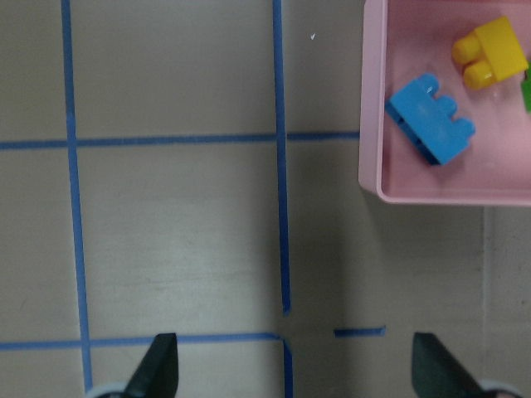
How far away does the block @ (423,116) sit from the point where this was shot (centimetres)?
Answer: Roughly 41.2 cm from the viewpoint.
